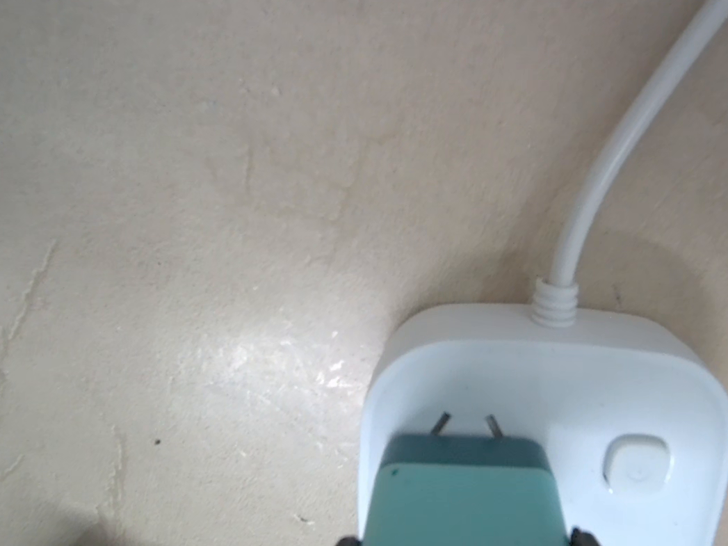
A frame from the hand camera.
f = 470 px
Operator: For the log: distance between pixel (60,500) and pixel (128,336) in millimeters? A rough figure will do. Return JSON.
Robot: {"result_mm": 68}
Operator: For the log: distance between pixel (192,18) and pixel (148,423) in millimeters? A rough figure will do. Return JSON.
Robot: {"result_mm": 114}
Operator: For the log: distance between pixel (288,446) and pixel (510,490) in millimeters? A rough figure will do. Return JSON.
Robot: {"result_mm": 88}
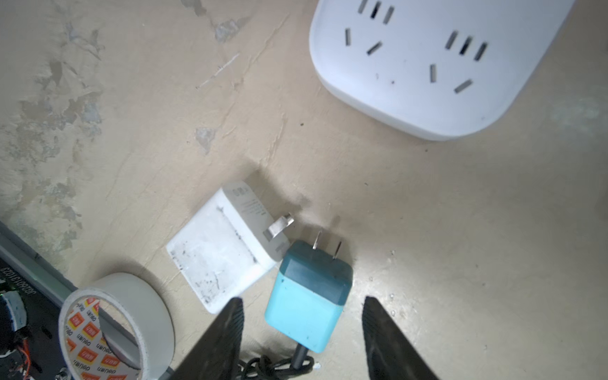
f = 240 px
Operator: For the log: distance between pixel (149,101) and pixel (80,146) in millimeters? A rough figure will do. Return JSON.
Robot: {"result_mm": 82}
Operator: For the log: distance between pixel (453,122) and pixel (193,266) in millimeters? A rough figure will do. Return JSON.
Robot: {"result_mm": 157}
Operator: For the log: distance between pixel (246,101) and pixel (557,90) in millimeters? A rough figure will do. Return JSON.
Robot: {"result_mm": 171}
